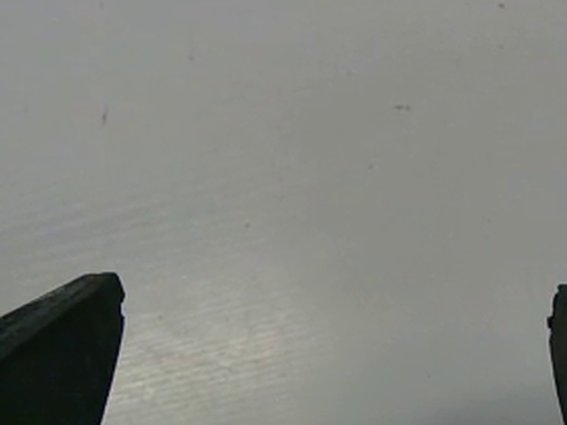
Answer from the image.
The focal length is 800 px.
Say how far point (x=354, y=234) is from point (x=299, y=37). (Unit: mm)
103 mm
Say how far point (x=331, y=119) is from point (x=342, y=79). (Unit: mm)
22 mm
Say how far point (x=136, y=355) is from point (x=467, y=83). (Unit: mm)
203 mm
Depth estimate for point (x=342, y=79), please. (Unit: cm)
38.8 cm
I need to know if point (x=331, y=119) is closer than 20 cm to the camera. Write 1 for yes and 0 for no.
0
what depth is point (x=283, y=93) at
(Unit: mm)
387 mm
